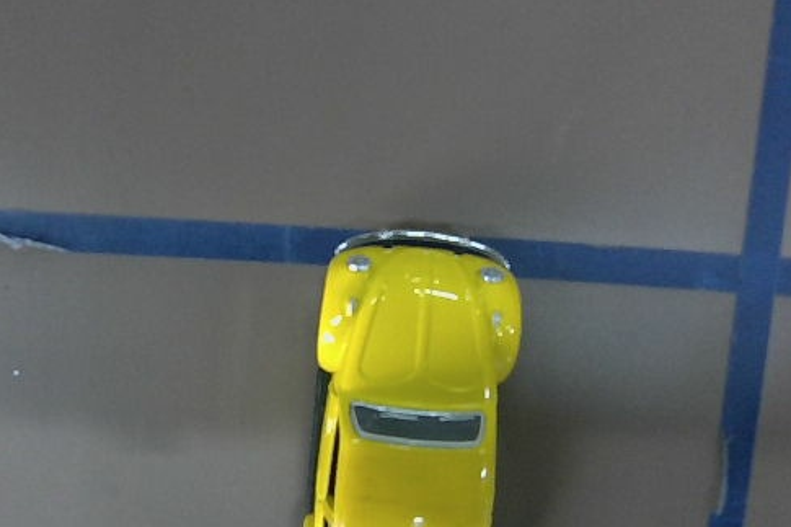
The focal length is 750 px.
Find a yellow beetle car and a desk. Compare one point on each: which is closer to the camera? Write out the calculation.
Yellow beetle car: at (408, 459), depth ≈ 16.9 cm
Desk: at (128, 82), depth ≈ 19.3 cm
Compare the depths: 16.9 < 19.3
Closer to the camera: yellow beetle car
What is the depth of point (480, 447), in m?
0.17
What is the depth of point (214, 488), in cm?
20.6
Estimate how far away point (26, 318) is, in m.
0.20
